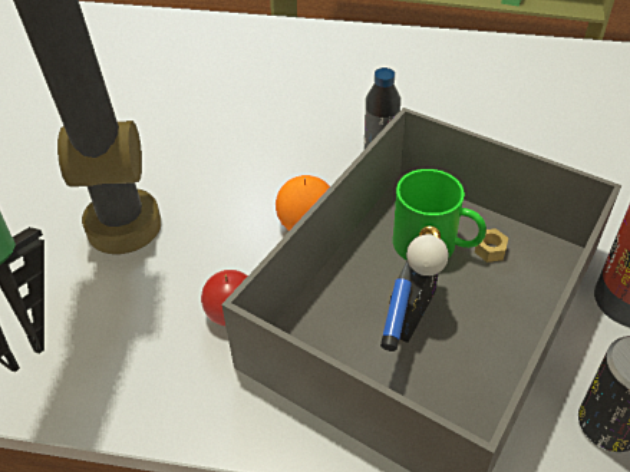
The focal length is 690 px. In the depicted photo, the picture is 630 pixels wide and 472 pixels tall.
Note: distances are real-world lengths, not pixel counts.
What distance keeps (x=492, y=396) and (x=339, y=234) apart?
0.280 meters

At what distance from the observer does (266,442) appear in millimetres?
742

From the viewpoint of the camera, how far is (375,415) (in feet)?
2.233

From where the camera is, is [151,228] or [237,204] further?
[237,204]

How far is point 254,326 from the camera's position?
706 mm

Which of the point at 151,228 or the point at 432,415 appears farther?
the point at 151,228

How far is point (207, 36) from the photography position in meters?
1.303

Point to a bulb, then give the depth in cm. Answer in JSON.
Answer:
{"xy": [428, 253], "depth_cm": 75.0}

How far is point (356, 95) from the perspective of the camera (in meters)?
1.163

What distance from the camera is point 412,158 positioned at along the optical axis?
984mm

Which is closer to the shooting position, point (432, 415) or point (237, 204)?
point (432, 415)

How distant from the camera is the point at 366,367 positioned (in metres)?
0.797

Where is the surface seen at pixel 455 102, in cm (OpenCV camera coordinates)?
(23.8, -22.6, 114.3)

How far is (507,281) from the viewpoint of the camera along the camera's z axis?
87.7 cm

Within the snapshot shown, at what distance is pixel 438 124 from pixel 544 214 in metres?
0.187

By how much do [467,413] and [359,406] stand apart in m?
0.141

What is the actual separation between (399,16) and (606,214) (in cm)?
194.2

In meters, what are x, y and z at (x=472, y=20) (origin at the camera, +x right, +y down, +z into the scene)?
(0.594, -0.809, 2.525)

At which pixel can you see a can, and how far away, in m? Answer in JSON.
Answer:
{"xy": [627, 393], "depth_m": 0.647}
